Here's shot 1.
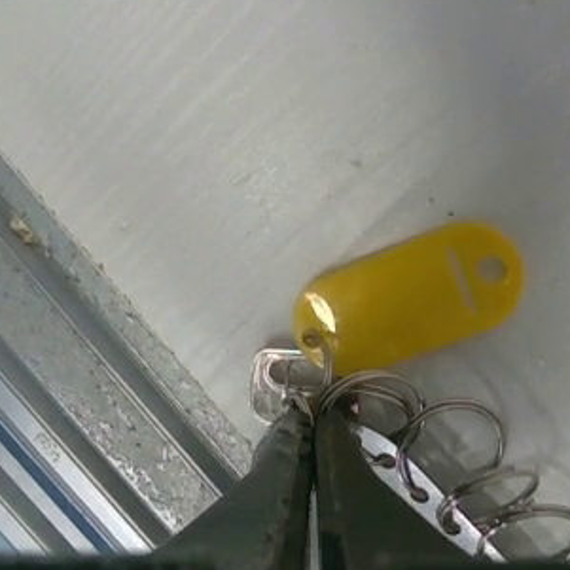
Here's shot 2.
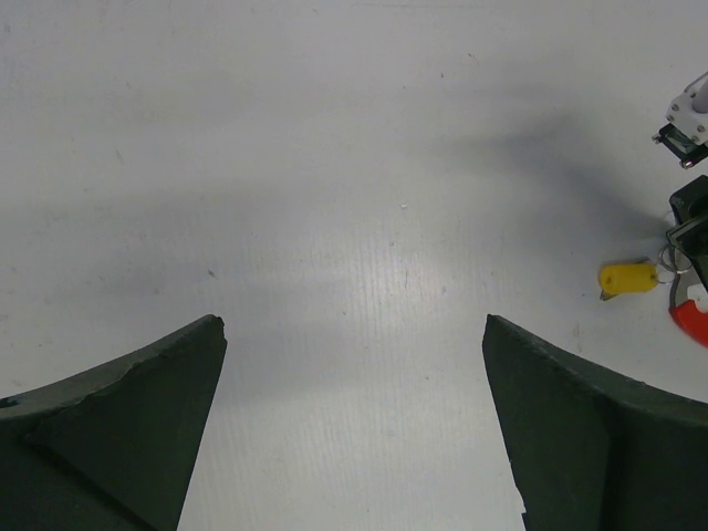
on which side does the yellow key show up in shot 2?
right
